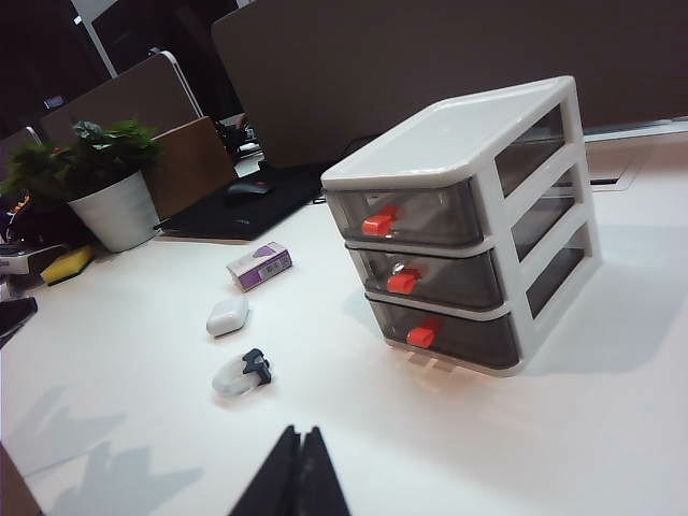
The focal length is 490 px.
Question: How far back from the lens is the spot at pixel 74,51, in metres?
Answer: I'd say 3.636 metres.

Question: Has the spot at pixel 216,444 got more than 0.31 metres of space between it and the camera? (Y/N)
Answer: Y

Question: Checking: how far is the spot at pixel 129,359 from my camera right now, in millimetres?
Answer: Depth: 579 millimetres.

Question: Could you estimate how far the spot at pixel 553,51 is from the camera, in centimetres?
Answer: It's about 61.2 centimetres away.

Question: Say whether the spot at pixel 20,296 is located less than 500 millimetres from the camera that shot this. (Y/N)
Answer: N

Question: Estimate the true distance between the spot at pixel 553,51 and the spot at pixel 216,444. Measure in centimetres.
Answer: Best guess: 58.5 centimetres.

